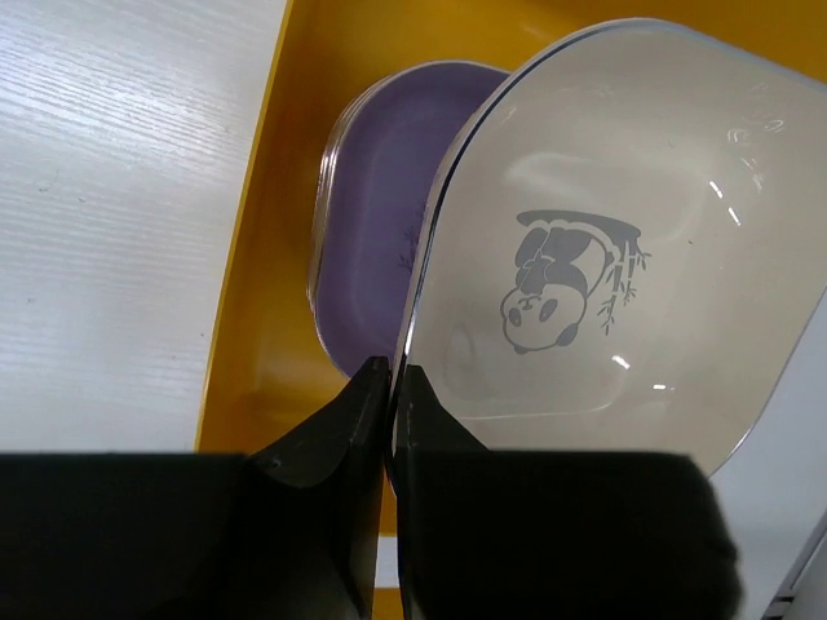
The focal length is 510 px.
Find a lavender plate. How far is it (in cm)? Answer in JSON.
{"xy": [392, 136], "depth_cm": 21.3}
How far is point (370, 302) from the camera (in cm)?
23.6
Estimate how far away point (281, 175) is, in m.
0.243
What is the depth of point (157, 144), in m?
0.232
